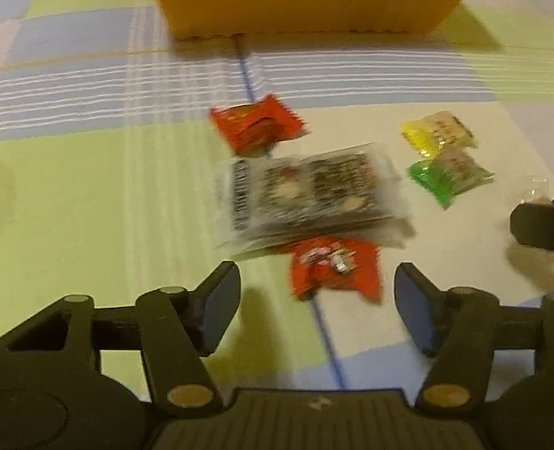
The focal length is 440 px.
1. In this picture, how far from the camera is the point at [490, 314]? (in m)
0.09 metres.
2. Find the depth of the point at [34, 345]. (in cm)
8 centimetres.
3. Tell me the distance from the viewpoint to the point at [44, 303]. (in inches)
7 inches.
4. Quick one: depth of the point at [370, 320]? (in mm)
181 millimetres.
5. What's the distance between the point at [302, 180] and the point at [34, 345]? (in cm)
14 centimetres.
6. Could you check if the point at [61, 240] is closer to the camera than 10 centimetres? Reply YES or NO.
NO.
